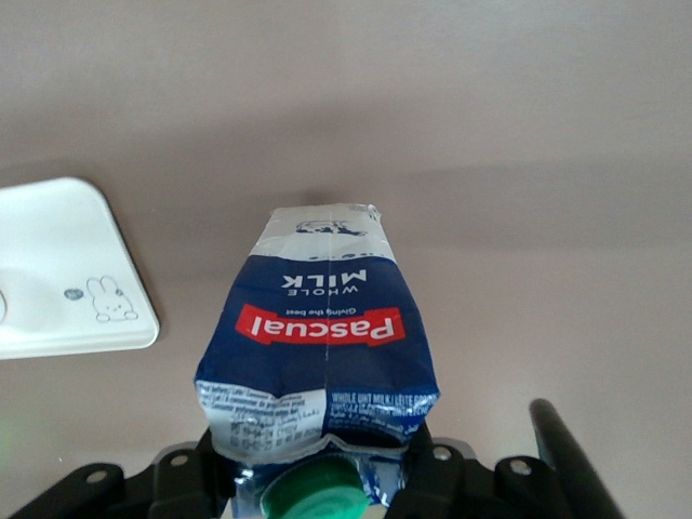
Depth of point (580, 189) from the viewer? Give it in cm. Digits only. 38.7
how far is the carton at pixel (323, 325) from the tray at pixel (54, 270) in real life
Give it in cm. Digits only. 49.9
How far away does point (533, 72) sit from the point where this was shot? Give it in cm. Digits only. 35.0
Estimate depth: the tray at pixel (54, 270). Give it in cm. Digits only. 49.8
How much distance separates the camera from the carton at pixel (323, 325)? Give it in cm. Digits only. 13.8
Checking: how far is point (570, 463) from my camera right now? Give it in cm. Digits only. 15.4
